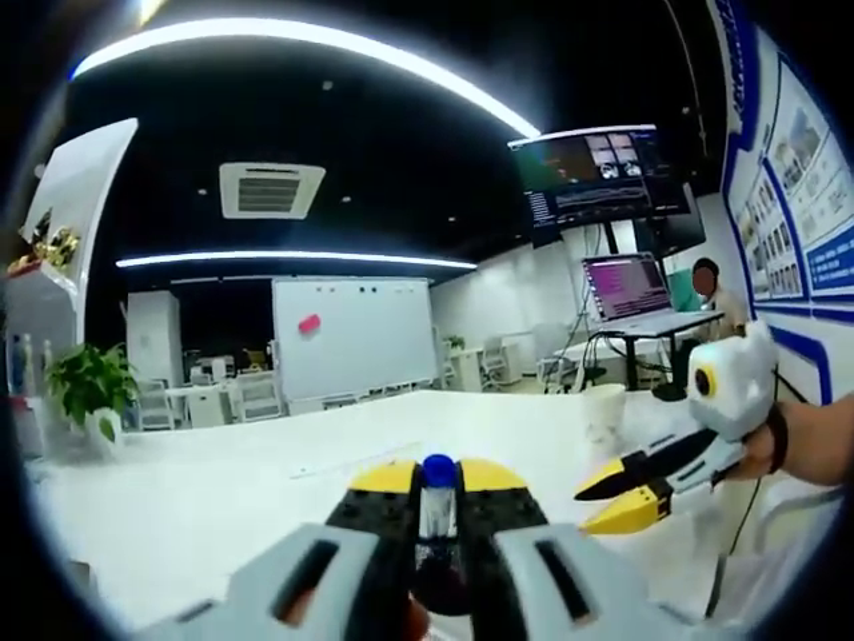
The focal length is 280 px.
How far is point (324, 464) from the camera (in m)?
0.475
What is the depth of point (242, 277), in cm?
450.8
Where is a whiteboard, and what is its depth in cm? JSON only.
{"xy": [371, 341], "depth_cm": 143.3}
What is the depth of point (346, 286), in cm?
139.9
